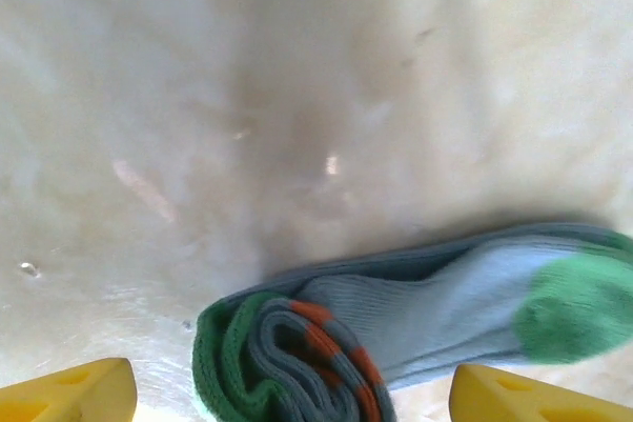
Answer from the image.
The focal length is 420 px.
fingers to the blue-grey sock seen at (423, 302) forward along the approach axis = 4.6 centimetres
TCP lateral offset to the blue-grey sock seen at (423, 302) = 4.4 centimetres to the right
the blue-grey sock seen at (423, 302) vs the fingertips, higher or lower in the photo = higher
